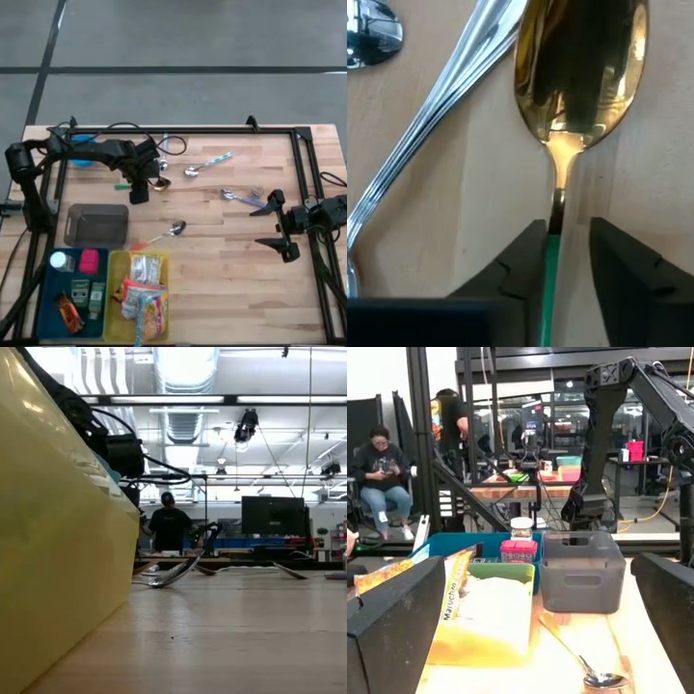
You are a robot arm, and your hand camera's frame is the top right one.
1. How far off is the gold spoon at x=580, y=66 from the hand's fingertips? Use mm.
55 mm.
